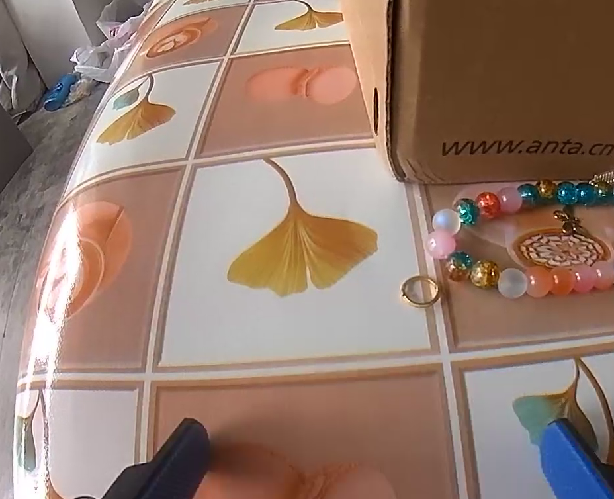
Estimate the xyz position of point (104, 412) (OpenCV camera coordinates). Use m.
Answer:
(-0.069, 0.050, 0.116)

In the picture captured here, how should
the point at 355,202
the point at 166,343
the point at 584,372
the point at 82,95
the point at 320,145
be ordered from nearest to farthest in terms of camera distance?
1. the point at 584,372
2. the point at 166,343
3. the point at 355,202
4. the point at 320,145
5. the point at 82,95

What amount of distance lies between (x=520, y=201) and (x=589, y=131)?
0.133 ft

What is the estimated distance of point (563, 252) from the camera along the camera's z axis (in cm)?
12.7

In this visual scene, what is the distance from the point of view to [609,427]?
90 millimetres

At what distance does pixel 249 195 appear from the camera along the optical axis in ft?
0.52

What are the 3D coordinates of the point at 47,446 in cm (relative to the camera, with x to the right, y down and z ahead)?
(-9.6, 6.3, 11.1)

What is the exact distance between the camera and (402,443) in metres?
0.10

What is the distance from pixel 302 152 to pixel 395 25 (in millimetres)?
78

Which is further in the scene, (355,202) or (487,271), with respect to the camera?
(355,202)

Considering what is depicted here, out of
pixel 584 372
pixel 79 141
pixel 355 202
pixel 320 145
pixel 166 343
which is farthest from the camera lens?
pixel 79 141

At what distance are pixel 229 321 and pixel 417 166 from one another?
0.08 m

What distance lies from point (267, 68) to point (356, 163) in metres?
0.10

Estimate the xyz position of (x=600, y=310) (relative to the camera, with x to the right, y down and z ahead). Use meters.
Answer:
(0.100, 0.018, 0.112)

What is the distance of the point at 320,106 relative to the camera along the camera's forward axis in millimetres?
186

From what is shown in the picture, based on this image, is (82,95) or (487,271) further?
(82,95)

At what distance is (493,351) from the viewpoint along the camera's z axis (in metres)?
0.11

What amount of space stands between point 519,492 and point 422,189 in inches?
4.37

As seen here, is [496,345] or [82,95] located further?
[82,95]

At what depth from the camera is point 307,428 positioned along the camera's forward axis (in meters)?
0.11

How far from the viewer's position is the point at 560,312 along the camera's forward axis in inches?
4.51

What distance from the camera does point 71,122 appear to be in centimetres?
110.6

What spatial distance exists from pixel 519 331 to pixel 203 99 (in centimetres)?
18.6
